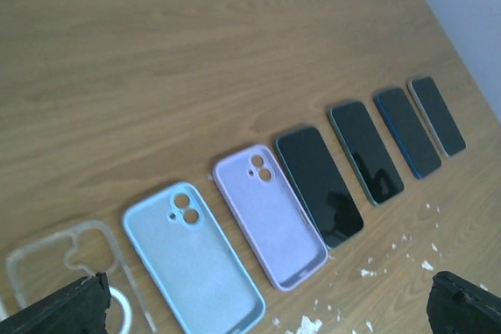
> Operator check: the blue case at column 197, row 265 left or right of TCP?
a) left
b) right
a
> Robot, how far forward along the gripper's axis is the blue case from your fingertips?
a) 9.2 cm
b) 18.1 cm
c) 35.8 cm
b
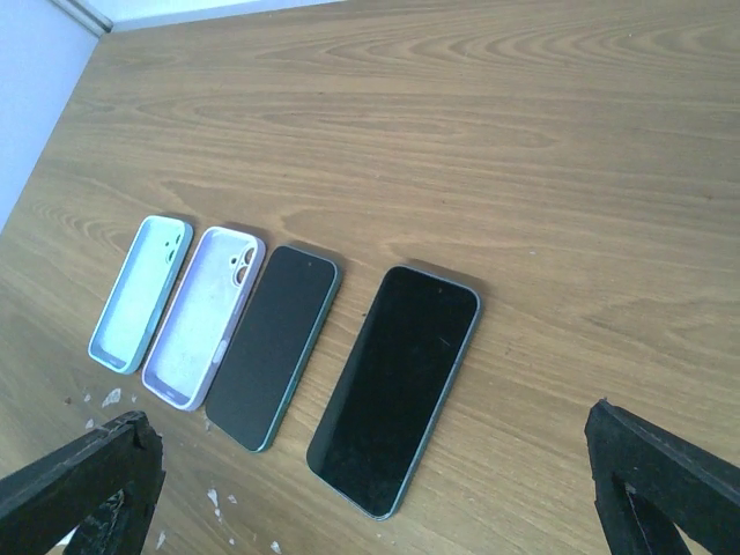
> Operator check: the pale blue case at column 139, row 291 left or right of TCP?
a) right
b) left
b
> Robot, how far forward along the gripper's axis is the pale blue case at column 139, row 291 from your fingertips?
a) 59.3 cm
b) 17.0 cm
c) 9.1 cm
d) 31.8 cm
d
